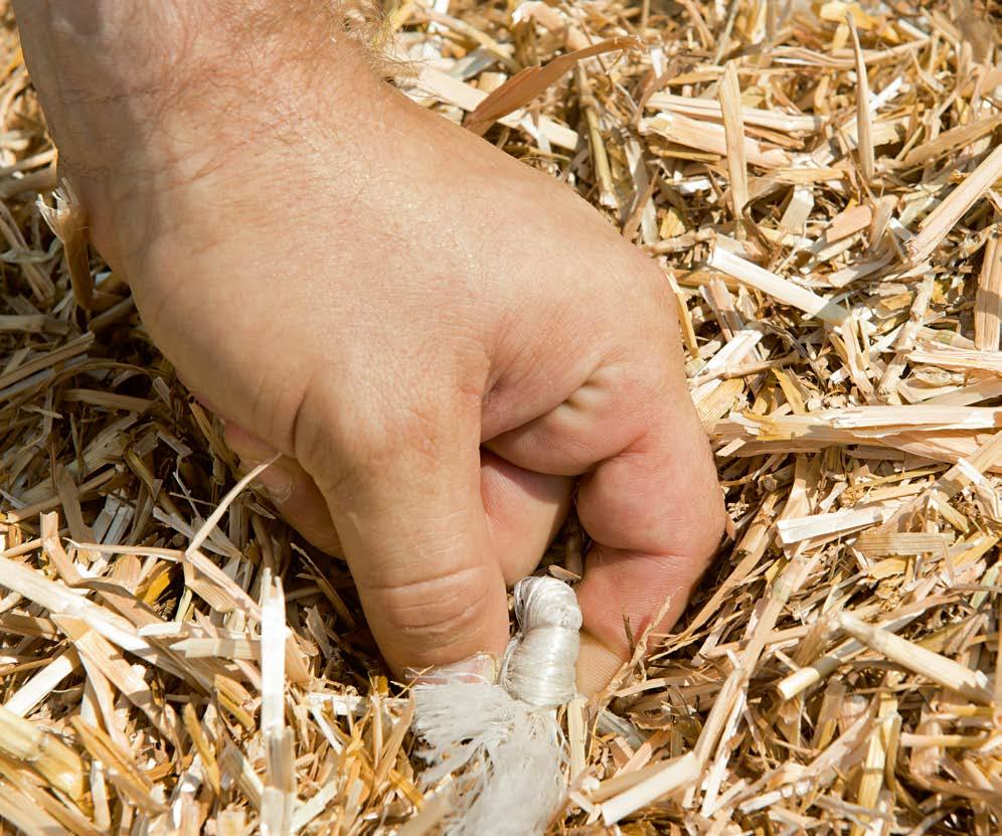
- From end to end, how long is the dry plant stem at 863,110? Measure in centimetres. A rough figure will do.
- 3 cm
- how wide the white twine at 543,643 is? Measure in centimetres. A rough figure will do.
- 1 cm
